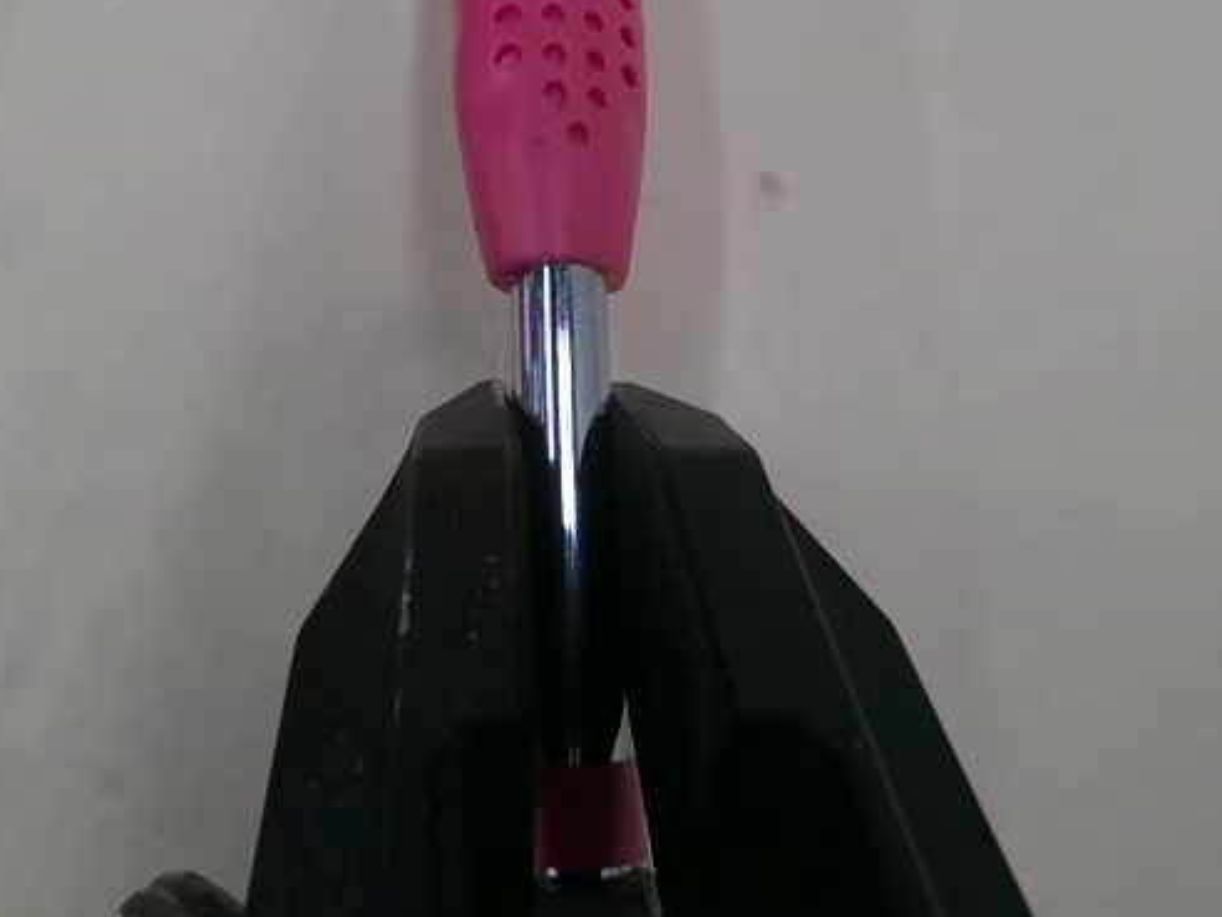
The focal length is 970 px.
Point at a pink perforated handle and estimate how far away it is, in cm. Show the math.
Location: (550, 70)
Endpoints: (458, 11), (639, 11)
Size in the image = 639 - 458 = 181 px
Real size ≈ 2.1 cm
Depth = focal length * real size / size in the image = 970 * 2.1 / 181 = 11.3 cm
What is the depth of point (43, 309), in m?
0.13
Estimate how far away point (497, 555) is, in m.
0.07
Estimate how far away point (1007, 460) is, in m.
0.12
